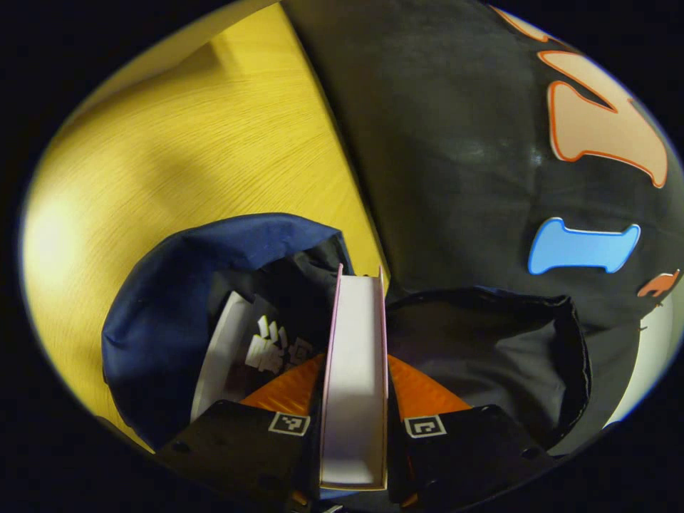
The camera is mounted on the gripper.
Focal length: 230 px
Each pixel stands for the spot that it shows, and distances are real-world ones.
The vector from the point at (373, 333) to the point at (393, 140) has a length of 0.28m.
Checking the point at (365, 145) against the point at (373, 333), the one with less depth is the point at (373, 333).
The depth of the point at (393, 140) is 0.28m.
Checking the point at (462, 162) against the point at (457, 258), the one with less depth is the point at (462, 162).
